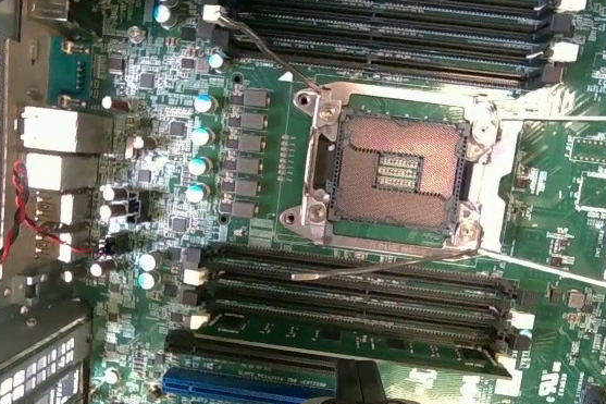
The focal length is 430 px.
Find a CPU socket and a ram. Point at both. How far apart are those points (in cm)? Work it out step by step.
CPU socket: at (397, 166), depth ~ 20.1 cm
Ram: at (353, 341), depth ~ 19.4 cm
Offset across the image ~ 8.3 cm
Depth offset = 20.1 - 19.4 = 0.7 cm
Straight-line distance = sqrt(offset across the image**2 + depth offset**2) = sqrt(8.3**2 + 0.7**2) = 8.3 cm
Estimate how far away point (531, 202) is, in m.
0.198
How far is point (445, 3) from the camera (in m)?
0.189
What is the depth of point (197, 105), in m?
0.195
